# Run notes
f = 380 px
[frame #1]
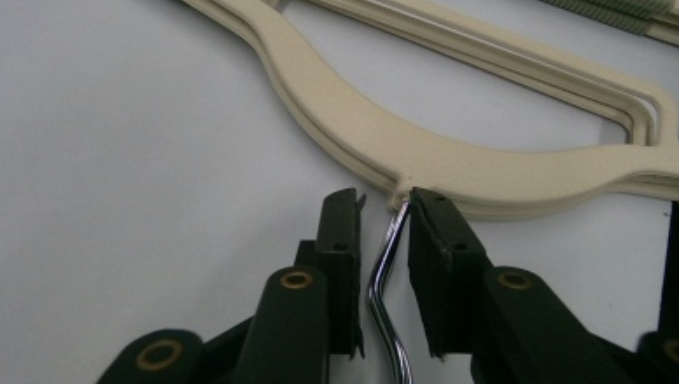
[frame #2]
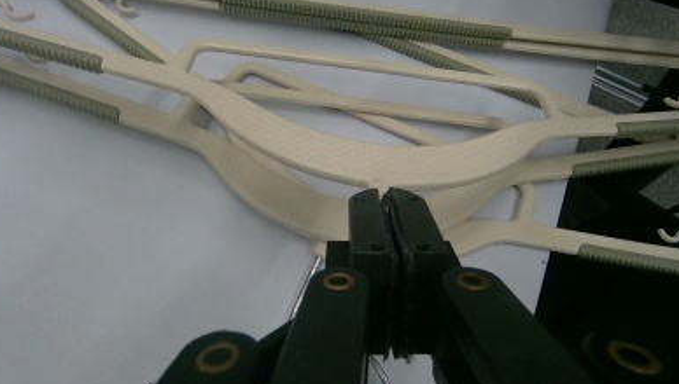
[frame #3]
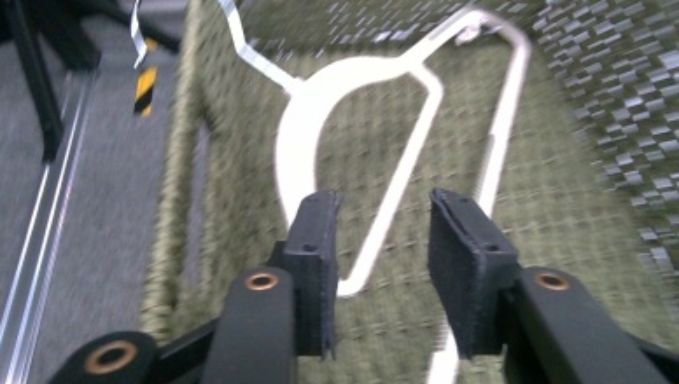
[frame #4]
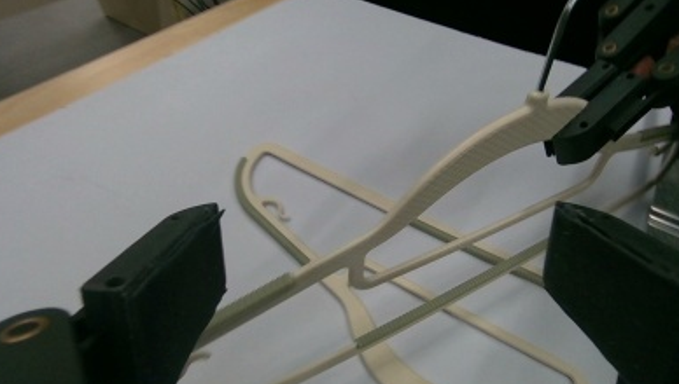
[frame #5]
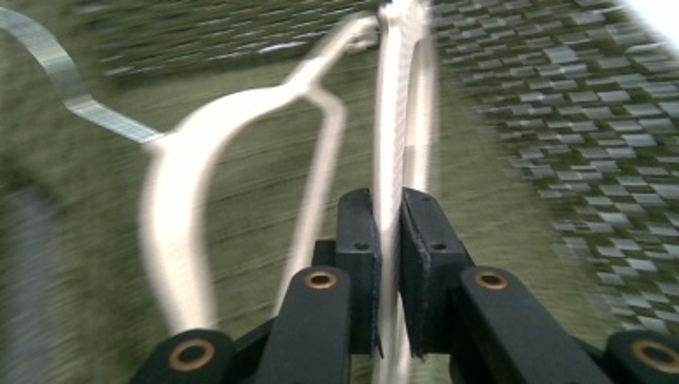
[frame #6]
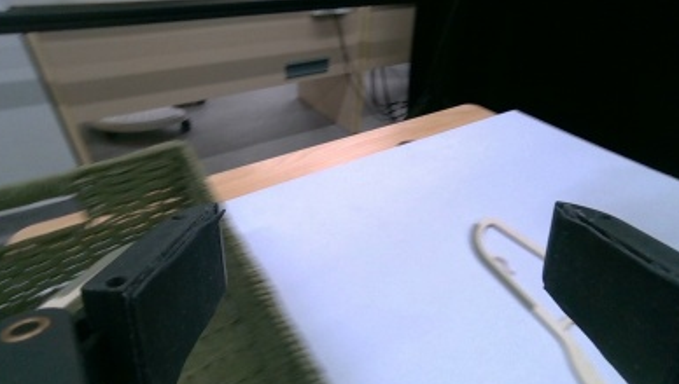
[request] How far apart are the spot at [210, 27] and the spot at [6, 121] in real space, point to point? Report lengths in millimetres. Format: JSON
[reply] {"answer_mm": 670}
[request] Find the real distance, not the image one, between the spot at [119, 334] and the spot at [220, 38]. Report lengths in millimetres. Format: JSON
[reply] {"answer_mm": 1477}
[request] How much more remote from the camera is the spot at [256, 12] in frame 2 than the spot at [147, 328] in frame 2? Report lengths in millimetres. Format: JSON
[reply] {"answer_mm": 63}
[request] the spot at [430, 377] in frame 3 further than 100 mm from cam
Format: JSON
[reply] {"answer": true}
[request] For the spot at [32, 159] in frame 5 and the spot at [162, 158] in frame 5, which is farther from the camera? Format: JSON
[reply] {"answer": "spot at [162, 158] in frame 5"}
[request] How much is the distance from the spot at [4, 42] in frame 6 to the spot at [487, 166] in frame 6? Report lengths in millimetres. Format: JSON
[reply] {"answer_mm": 1251}
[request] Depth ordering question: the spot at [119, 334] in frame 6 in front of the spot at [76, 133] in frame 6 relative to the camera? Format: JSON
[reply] {"answer": true}
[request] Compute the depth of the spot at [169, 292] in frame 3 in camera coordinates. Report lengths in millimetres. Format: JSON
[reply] {"answer_mm": 111}
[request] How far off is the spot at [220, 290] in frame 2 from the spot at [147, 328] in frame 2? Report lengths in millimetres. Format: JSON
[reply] {"answer_mm": 27}
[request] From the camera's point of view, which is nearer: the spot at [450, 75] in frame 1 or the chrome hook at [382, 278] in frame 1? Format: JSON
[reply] {"answer": "chrome hook at [382, 278] in frame 1"}
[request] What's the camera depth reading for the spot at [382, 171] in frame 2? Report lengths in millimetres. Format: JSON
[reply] {"answer_mm": 107}
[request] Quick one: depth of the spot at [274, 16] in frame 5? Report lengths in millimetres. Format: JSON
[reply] {"answer_mm": 265}
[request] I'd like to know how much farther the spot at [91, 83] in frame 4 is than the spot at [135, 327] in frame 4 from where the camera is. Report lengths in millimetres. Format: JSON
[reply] {"answer_mm": 374}
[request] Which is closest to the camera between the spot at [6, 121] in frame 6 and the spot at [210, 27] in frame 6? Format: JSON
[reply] {"answer": "spot at [6, 121] in frame 6"}
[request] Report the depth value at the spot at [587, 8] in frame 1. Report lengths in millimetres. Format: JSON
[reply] {"answer_mm": 162}
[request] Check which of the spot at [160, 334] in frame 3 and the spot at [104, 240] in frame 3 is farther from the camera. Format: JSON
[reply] {"answer": "spot at [104, 240] in frame 3"}
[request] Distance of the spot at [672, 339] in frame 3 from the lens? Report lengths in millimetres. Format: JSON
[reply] {"answer_mm": 209}
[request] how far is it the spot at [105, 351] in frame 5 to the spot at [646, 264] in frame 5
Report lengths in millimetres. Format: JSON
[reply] {"answer_mm": 262}
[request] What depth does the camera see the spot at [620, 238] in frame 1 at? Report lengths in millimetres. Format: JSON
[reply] {"answer_mm": 124}
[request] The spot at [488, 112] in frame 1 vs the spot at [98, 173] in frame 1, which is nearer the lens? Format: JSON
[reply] {"answer": "spot at [98, 173] in frame 1"}
